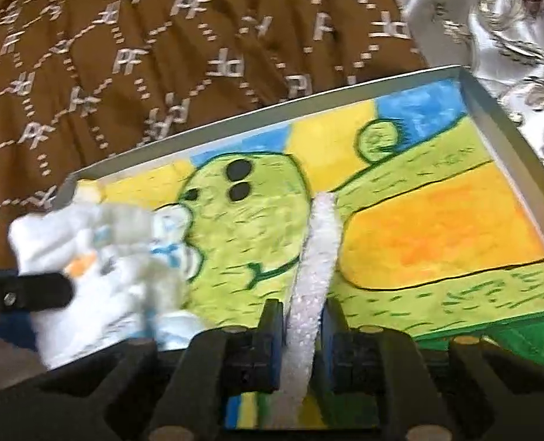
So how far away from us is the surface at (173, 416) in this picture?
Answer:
6.3 cm
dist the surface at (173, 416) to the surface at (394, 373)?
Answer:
4.1 cm
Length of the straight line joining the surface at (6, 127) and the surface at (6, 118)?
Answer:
1.3 cm
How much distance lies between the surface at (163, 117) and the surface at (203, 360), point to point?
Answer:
29.4 cm
